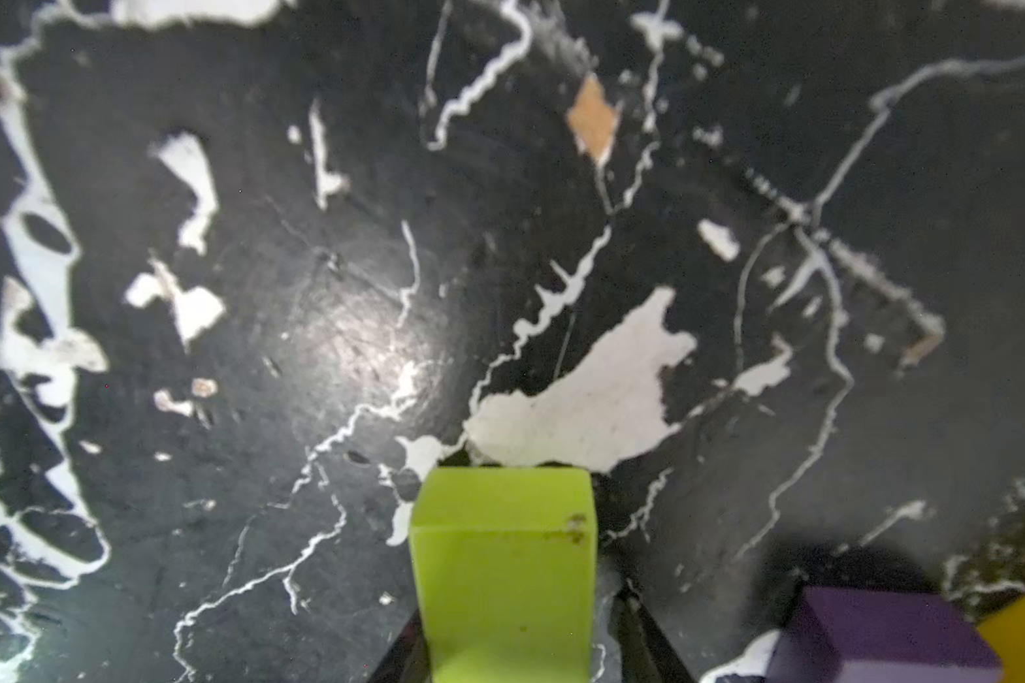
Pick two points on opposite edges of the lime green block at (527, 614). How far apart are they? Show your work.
Real span ≈ 2.8 cm
Opposite edges: (420, 614), (593, 614)
Span in pixels = 593 - 420 = 173 px
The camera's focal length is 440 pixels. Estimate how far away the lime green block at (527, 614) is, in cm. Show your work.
Distance = focal length × real span / span in pixels = 440 × 2.8 / 173 = 7.1 cm
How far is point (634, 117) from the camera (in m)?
0.057
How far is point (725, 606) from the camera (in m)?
0.090
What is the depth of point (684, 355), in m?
0.069
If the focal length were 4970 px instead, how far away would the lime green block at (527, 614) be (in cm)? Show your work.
Distance = focal length × real span / span in pixels = 4970 × 2.8 / 173 = 80.4 cm
